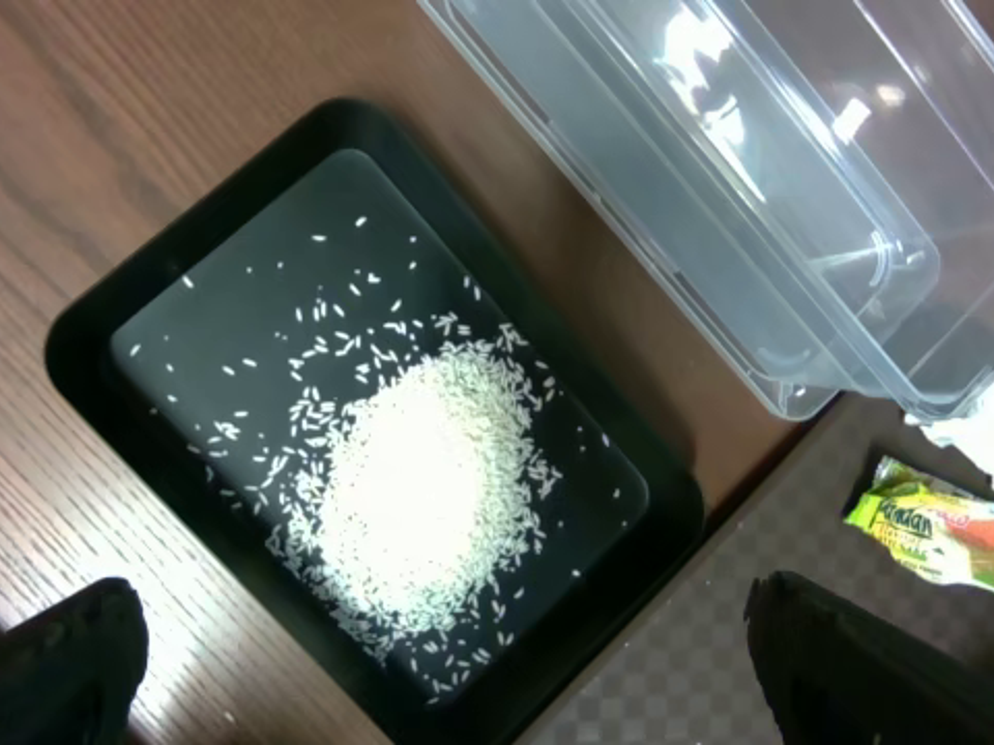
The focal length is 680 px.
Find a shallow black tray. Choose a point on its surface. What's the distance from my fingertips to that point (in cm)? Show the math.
Where the fingertips would meet: at (434, 612), depth ≈ 9.5 cm
Shallow black tray: at (342, 168), depth ≈ 33.6 cm
Forward = object depth - fingertip depth = 33.6 - 9.5 = 24.1 cm
Right of the fingertips ≈ -4.8 cm
Down from the fingertips ≈ -13.7 cm
Distance = √(forward² + right² + down²) = √(24.1² + (-4.8)² + (-13.7)²) = 28.1 cm
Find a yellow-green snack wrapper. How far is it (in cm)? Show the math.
Pixel: (968, 541)
Opposite edges: (940, 582), (970, 494)
Size in the image = √((970 - 940)² + (582 - 494)²) = 93 px
True size ≈ 5.3 cm
Distance = focal length × true size / size in the image = 680 × 5.3 / 93 = 38.8 cm
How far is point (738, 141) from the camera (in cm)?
37.1
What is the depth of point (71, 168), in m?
0.320
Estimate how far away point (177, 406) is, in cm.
32.3
